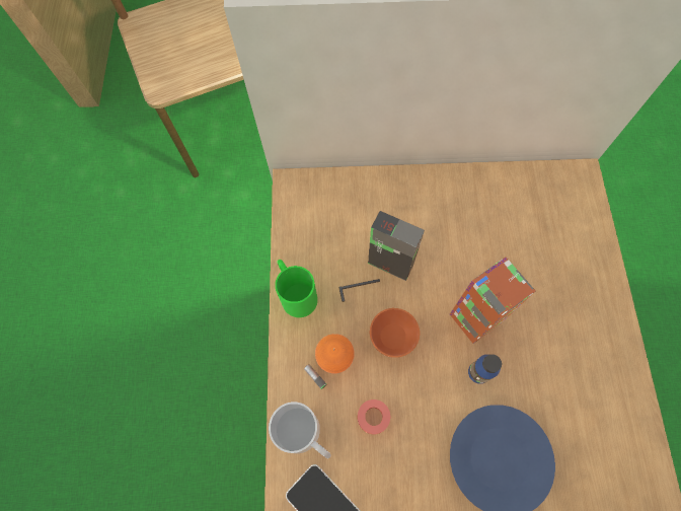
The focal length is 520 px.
**What's the range from the camera to the box @ 393,244?**
It's about 90.9 centimeters away.

**Tell me the distance from the camera to the point at 266,281.**
About 189.3 centimeters from the camera.

**depth of the plate @ 502,459**
Estimated at 90.7 centimeters.

**Please tell me the depth of the mug @ 296,289 as seen from the camera.**
The camera is 103.1 centimeters from the mug @ 296,289.

**What's the distance from my viewpoint to the point at 537,464?**
The depth is 89.8 centimeters.

